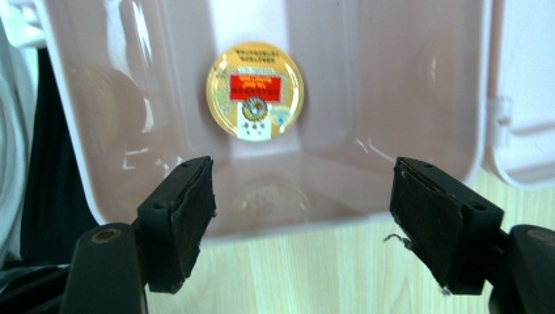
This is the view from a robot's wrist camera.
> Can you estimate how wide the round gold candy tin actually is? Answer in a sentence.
I'd say 0.068 m.
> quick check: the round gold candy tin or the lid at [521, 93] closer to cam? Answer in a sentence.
The lid sits closer.
